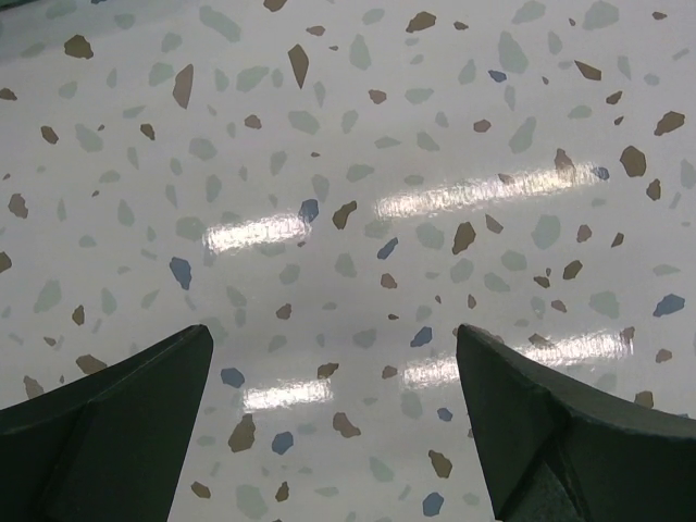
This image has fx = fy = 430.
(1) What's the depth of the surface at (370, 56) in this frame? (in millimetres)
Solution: 259 mm
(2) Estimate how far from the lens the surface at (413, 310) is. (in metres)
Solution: 0.259 m
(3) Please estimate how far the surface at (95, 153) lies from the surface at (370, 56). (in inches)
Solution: 7.3 in
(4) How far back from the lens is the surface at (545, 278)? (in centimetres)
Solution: 25.4 cm
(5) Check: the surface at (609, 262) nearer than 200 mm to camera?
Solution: no
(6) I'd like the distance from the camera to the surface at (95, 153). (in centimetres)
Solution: 26.8 cm
